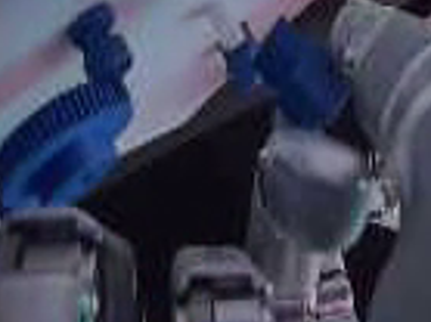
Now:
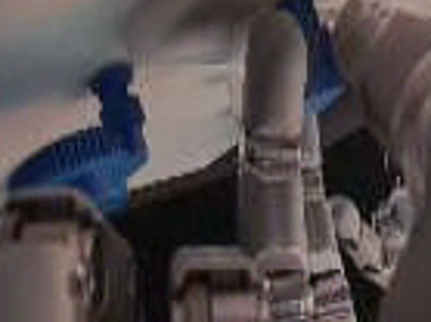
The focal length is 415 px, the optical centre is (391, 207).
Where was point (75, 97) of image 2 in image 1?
[56, 52]
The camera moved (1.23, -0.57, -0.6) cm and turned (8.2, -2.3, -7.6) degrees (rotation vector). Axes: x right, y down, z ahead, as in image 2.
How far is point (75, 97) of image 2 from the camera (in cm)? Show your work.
Match in image 1: (56, 52)
Lens distortion: too large to triangulate
Depth by eye ≈ 10.8 cm
